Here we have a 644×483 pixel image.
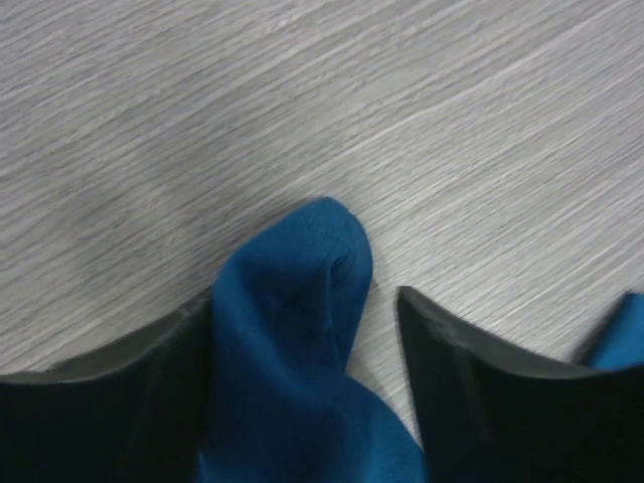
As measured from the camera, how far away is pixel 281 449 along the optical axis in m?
0.118

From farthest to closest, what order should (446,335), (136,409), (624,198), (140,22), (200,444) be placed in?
(624,198), (140,22), (200,444), (446,335), (136,409)

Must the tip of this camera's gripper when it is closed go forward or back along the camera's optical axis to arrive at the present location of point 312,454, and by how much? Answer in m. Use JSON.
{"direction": "back", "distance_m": 0.032}

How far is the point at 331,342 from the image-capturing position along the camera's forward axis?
5.68 inches

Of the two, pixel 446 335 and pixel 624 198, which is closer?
pixel 446 335

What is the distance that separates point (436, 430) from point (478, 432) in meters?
0.028

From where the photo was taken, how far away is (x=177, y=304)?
150mm

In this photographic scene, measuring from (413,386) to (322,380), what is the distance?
0.030 meters

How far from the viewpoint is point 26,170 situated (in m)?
0.138

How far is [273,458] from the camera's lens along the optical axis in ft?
0.391

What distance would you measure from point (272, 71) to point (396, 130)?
54mm

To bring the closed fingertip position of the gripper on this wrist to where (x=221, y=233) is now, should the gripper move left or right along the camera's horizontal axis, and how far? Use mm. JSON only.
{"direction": "left", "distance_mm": 35}

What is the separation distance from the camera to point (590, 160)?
17.9cm

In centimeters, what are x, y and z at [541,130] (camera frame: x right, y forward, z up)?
(9.7, 17.4, 5.0)

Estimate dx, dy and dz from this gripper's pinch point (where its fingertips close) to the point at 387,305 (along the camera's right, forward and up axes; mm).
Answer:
(30, 16, -8)

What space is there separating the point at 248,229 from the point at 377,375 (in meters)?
0.081

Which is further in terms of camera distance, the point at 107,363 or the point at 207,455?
the point at 207,455

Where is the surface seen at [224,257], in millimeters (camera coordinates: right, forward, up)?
(-38, 152, -5)

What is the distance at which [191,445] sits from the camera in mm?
105

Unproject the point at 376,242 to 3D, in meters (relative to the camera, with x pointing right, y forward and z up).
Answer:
(0.022, 0.163, 0.001)

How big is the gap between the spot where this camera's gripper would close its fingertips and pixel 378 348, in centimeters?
4.1

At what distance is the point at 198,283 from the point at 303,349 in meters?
0.048

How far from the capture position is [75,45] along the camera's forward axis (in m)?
0.138

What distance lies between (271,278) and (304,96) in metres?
0.073

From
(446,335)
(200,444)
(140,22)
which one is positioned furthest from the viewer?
(140,22)

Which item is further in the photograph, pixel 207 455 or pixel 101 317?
pixel 101 317

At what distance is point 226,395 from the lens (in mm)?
120
